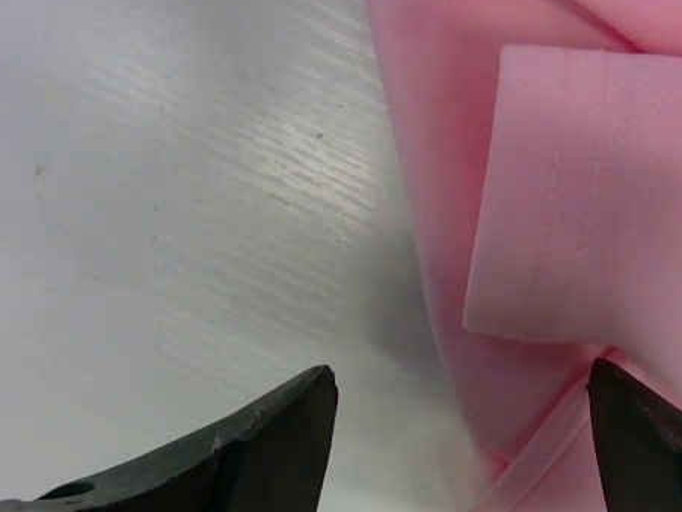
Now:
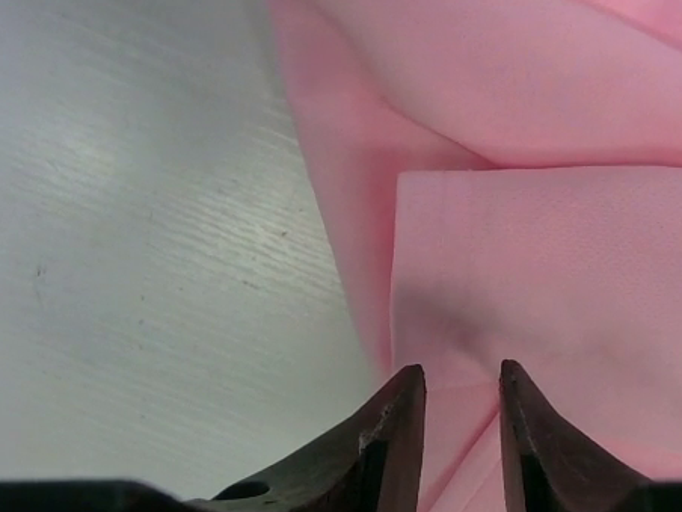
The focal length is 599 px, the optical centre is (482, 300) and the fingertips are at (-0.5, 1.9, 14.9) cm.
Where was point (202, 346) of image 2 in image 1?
[224, 270]
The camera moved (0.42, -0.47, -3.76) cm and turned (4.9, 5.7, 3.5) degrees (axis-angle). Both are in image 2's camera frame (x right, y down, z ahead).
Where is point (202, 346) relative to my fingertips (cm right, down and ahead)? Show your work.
Same point in image 1: (224, 270)
Lens distortion: small
With the camera's turn undone = (224, 270) rotated by (-4.9, -5.7, -3.5) degrees = (150, 340)
Disparity in x = 150 − 202 = -52 px
Pixels from centre = 150 − 482 = -332 px
Depth = (focal length × move right − pixels from centre × move ahead) / disparity = (599 × 0.42 − (-332) × (-3.76)) / (-52) = (251.58 − 1248.32) / (-52) = -996.74 / (-52) = 19.2 cm
Right of the camera = (x − centre x) × depth / focal length = (202 − 482) × 19.2 / 599 = -9.0 cm
Down from the camera = (y − centre y) × depth / focal length = (346 − 300) × 19.2 / 599 = 1.5 cm
From the fingertips = (right, down, depth) − fingertips = (-9.0, 1.5, 19.2) − (-0.5, 1.9, 14.9) = (-8.5, -0.4, 4.3) cm
Between the fingers? no
